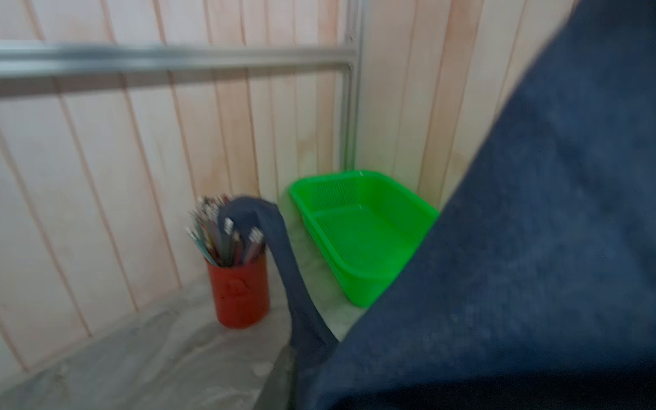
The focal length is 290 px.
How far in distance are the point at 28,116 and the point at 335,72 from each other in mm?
555

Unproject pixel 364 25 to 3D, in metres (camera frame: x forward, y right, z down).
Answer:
(0.647, 0.083, -0.387)

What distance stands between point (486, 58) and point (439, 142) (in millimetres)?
171

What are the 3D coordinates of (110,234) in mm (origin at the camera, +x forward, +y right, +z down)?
(432, -329, 40)

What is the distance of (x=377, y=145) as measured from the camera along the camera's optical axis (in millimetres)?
736

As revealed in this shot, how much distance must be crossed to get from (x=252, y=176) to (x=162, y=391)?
0.364 m

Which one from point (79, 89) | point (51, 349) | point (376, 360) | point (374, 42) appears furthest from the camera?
point (374, 42)

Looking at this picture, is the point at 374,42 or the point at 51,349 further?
the point at 374,42

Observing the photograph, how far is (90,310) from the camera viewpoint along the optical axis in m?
0.439

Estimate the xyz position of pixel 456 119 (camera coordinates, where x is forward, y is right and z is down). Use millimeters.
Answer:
(599, 268, -168)

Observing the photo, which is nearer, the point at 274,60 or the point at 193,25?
the point at 193,25

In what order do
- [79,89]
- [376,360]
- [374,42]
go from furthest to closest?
[374,42], [79,89], [376,360]

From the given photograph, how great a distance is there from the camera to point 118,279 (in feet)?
1.498

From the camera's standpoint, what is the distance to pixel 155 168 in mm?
455

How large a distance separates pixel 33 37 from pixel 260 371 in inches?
18.49

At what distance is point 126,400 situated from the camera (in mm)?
371

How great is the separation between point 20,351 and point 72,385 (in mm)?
87

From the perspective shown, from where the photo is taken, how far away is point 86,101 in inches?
14.51

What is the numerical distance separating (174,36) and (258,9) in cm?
16.3

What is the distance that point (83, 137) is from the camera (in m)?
0.377

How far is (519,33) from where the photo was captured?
48.5 cm

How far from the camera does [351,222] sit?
72.0cm
